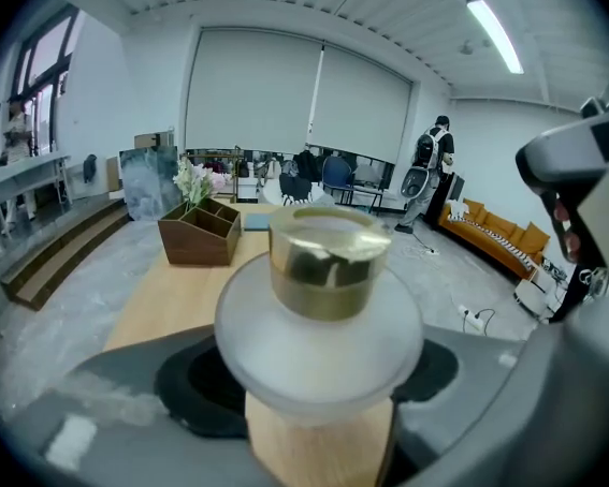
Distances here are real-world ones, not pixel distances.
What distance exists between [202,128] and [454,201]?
381.5 centimetres

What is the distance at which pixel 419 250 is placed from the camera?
1.551 meters

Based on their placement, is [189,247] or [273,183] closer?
[189,247]

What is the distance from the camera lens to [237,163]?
1.767 m

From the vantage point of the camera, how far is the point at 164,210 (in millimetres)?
1423

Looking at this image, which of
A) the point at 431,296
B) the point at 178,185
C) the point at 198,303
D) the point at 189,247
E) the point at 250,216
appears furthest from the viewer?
the point at 431,296

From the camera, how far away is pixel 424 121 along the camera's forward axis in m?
1.932

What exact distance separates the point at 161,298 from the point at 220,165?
218.6 cm

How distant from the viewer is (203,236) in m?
0.307

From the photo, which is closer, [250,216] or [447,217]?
[250,216]

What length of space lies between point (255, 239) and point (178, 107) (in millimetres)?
2217

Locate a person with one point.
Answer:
(431, 162)

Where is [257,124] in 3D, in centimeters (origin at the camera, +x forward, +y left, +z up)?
(175.6, 61.8, 152.7)

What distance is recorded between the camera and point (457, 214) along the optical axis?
6.206 ft

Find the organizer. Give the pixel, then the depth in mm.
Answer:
(199,234), 302 mm

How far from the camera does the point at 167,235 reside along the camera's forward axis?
11.37 inches

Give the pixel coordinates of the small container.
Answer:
(320, 279)

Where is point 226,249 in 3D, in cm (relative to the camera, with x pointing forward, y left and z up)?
(33.5, 17.1, -1.4)

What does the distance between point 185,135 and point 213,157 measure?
1.744 ft

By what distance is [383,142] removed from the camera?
2203 millimetres
